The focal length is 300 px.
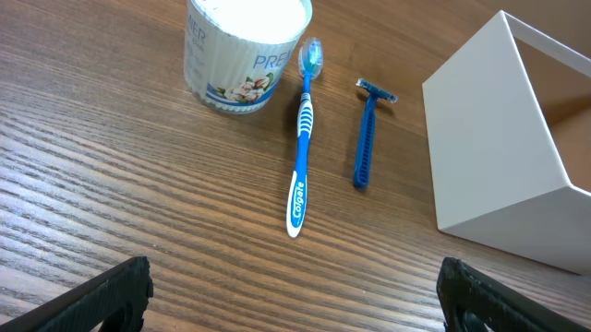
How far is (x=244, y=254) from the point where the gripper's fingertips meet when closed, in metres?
0.105

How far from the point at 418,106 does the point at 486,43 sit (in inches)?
3.33

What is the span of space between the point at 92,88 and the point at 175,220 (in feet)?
0.362

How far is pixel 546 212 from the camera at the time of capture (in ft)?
0.675

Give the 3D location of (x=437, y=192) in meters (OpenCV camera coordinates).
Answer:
(0.130, 0.023, 0.275)

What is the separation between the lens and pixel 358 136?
27.7cm

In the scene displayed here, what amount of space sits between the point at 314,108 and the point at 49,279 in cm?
21.7

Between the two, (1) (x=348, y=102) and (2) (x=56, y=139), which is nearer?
(2) (x=56, y=139)

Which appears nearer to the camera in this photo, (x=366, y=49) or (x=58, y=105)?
(x=58, y=105)

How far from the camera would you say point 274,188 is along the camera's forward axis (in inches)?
8.71

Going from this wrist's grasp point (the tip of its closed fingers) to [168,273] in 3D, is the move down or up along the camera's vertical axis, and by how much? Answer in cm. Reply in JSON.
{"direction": "down", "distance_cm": 2.8}

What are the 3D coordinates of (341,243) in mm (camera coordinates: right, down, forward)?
(33, 56, 221)

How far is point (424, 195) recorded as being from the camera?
0.274 m

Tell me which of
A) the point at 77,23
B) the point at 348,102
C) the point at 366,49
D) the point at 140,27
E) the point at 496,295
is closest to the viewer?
the point at 496,295

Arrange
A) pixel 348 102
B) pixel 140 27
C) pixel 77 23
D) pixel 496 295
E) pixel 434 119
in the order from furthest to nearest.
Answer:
pixel 434 119 > pixel 348 102 > pixel 140 27 > pixel 77 23 > pixel 496 295

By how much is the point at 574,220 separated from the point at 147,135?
30.5cm

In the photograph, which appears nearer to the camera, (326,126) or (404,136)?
(326,126)

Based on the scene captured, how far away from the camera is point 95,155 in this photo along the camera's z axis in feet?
0.610

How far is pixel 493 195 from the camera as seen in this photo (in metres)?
0.219

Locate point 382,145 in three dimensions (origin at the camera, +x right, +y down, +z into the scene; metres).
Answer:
(0.082, -0.021, 0.283)

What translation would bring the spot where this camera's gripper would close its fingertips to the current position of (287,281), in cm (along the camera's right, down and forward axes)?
(-0.5, 4.1, 9.9)

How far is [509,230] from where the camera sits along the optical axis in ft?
0.777

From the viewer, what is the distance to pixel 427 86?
0.343 metres

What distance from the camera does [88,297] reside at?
0.068m

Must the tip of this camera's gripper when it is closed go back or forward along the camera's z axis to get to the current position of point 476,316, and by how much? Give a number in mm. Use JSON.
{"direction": "back", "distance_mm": 19}

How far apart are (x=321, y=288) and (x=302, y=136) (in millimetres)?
113

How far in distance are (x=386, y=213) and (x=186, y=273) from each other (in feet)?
0.524
